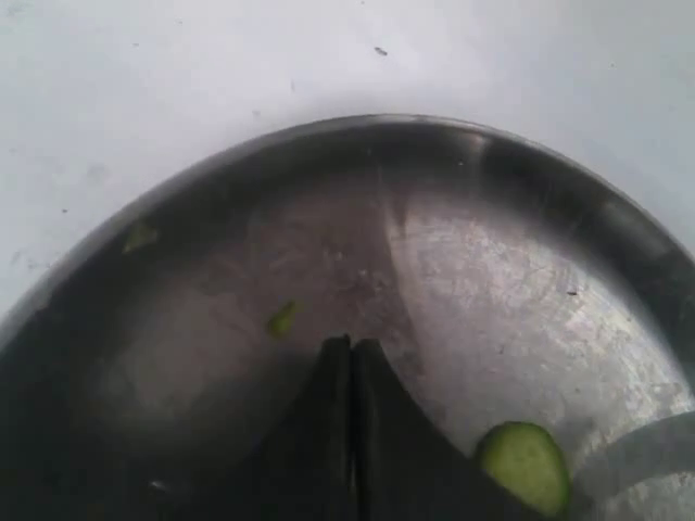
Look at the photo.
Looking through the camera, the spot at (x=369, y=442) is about 7.7 centimeters away.
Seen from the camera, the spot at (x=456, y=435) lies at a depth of 14.5 centimeters.
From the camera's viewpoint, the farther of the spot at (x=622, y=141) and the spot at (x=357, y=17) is the spot at (x=622, y=141).
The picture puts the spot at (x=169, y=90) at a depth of 14.2 centimeters.
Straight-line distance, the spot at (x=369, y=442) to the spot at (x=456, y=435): 7.7 centimeters.
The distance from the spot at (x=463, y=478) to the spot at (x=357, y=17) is 15.5 centimeters.
